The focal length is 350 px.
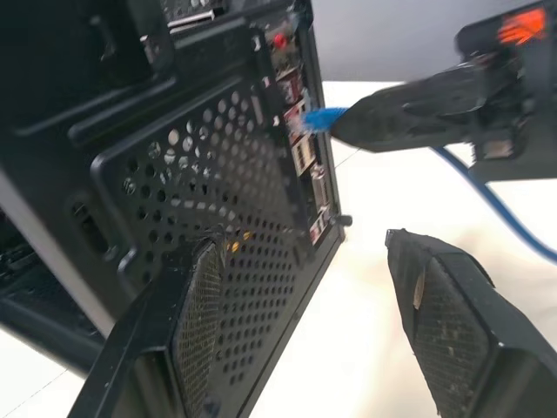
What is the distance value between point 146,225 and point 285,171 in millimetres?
99

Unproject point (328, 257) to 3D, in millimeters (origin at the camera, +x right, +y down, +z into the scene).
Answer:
(40, 37, 276)

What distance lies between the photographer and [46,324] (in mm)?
277

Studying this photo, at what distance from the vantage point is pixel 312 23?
20.9cm

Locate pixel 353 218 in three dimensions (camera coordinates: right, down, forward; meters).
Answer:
(0.070, 0.007, 0.320)

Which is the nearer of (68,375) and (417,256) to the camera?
(417,256)

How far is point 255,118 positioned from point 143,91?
0.066 meters

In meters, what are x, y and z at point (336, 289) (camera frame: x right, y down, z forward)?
(0.043, 0.059, 0.256)

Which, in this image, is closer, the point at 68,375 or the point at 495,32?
the point at 495,32

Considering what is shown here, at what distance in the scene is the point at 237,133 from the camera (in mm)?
164

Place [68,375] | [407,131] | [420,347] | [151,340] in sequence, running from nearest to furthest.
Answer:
[151,340] < [420,347] < [407,131] < [68,375]

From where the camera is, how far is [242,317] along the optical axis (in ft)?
0.588

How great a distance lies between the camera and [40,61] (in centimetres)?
9.0

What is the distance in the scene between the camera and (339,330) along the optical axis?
0.227 meters

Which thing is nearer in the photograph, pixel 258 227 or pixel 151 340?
pixel 151 340

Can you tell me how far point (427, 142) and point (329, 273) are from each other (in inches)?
5.99

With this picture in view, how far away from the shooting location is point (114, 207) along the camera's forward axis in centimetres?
11.1

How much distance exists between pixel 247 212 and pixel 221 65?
7.1cm

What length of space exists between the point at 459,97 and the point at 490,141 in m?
0.021

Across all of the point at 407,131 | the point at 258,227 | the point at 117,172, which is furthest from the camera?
the point at 258,227

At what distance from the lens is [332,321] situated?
0.234 m

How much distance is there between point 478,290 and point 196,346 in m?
0.058

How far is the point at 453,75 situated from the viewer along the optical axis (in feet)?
0.404
